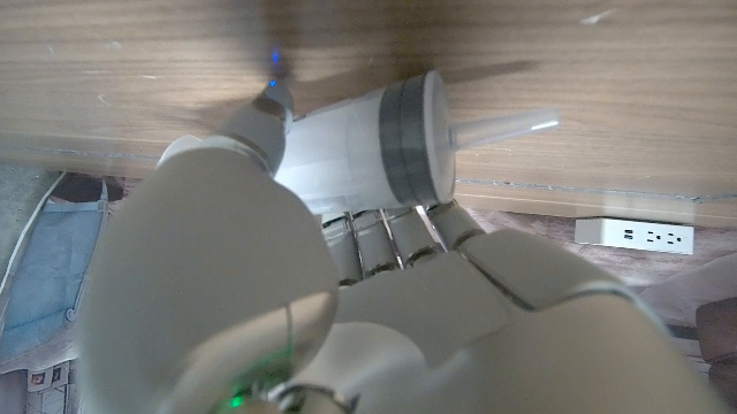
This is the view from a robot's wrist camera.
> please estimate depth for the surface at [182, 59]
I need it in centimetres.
That's 11.3 centimetres.
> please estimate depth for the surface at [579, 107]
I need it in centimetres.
That's 11.8 centimetres.
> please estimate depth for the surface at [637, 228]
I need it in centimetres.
That's 43.2 centimetres.
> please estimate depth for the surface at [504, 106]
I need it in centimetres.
That's 12.4 centimetres.
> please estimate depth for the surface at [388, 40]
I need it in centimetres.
That's 8.9 centimetres.
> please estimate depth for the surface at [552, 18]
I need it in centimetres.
That's 7.4 centimetres.
